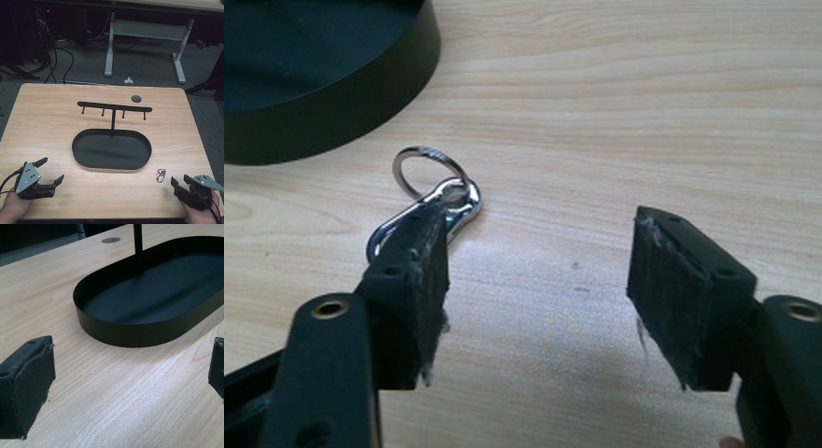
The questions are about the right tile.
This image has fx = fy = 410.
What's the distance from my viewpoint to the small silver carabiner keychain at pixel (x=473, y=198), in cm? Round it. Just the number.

15

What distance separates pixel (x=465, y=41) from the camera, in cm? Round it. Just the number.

22

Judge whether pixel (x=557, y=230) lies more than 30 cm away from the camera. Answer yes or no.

No.

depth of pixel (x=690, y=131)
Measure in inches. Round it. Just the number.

7

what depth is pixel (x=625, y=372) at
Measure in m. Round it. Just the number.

0.12

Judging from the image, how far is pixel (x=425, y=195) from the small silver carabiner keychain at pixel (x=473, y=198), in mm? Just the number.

25

